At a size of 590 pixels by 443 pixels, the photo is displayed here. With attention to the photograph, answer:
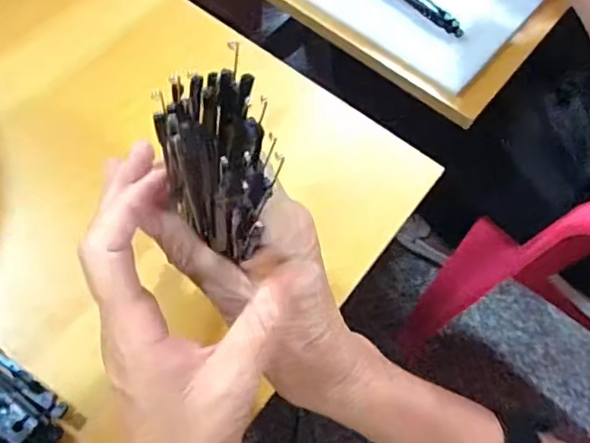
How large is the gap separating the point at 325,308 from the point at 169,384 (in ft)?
0.262

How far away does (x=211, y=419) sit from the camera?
231 mm

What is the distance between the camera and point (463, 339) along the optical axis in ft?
2.941

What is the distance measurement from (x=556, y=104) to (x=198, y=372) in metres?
0.444

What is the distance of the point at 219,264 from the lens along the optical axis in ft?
0.856

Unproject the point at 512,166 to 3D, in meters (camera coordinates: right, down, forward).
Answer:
(0.216, -0.055, 0.558)

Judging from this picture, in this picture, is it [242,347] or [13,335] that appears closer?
[242,347]

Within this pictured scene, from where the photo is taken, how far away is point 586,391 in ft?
2.933

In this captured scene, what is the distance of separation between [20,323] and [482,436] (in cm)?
26.6

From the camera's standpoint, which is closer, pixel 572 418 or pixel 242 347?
pixel 242 347

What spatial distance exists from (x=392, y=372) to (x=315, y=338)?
0.149 feet

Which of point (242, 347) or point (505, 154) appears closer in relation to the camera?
point (242, 347)

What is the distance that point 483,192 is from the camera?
614mm

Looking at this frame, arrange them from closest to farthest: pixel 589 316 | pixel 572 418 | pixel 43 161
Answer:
pixel 43 161 → pixel 589 316 → pixel 572 418

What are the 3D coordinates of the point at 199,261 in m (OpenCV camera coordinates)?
(-0.045, 0.018, 0.263)

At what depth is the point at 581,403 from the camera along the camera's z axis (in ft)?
2.904

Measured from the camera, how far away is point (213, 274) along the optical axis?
0.261m

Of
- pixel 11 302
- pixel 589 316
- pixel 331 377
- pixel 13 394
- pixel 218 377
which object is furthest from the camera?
pixel 589 316

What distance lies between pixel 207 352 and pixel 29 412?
0.432ft

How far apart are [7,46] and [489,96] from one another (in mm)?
411

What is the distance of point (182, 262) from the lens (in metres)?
0.266

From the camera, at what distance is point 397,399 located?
274mm

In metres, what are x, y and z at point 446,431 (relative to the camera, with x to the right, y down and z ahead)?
(0.072, 0.099, 0.275)
